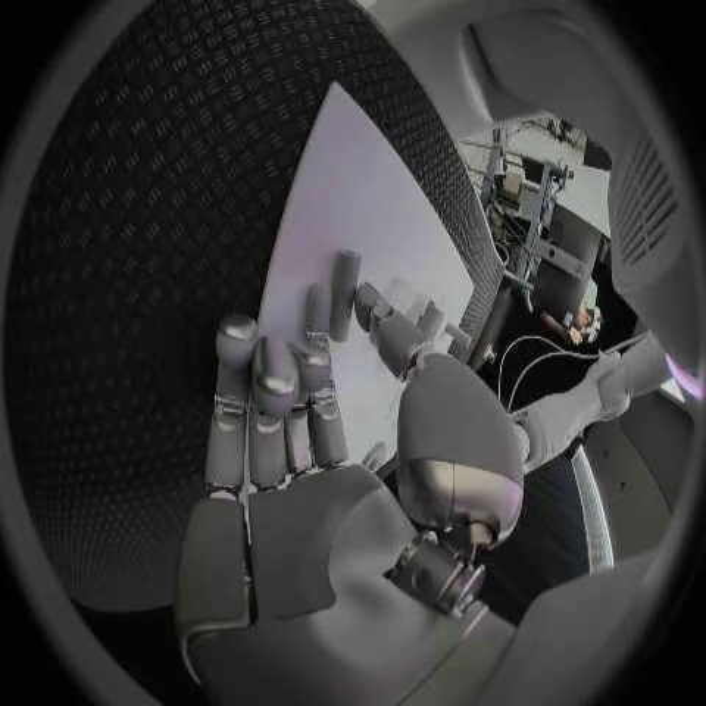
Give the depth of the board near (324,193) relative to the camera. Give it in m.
0.10 meters.
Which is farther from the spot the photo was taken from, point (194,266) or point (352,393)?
Point (352,393).
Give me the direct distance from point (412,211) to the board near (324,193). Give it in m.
0.09 meters.
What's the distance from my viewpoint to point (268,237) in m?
0.09 meters.
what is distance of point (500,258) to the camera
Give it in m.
0.44 meters.
